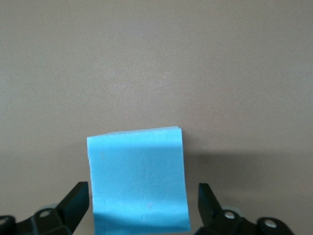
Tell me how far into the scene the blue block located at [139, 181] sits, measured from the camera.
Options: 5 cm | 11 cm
11 cm
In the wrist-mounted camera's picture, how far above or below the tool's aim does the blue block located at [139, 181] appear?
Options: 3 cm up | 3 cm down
3 cm up
